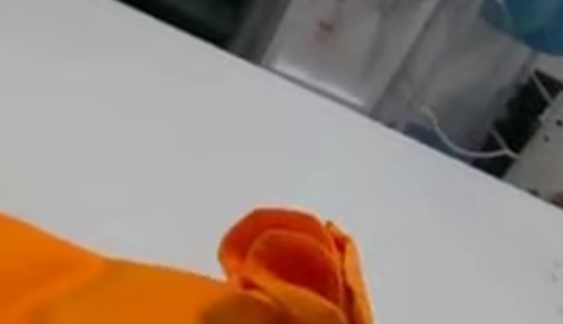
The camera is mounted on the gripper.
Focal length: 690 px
Q: Camera distance of the spot at pixel column 173, row 61? Give it in centimetres.
A: 58.5
Q: From where this photo was taken, how far away is the spot at pixel column 418, row 260? Give it in centimetres.
A: 51.2
Q: Range to the spot at pixel column 530, row 260? Give it in centimetres.
A: 59.9
Q: Which one's nearer, the spot at pixel column 277, row 202 or the spot at pixel column 551, row 82?
A: spot at pixel column 277, row 202
Q: what is distance of the spot at pixel column 206, row 252 to the camera
Give it in centimetres.
A: 41.0
Q: Between the spot at pixel column 173, row 61 and the spot at pixel column 551, row 82, how far is it? Give it in centimetres.
A: 151.6
Q: Based on this photo, what's the distance between the spot at pixel column 277, row 202 and the spot at pixel column 206, row 252? Give it in centimetres.
A: 9.1
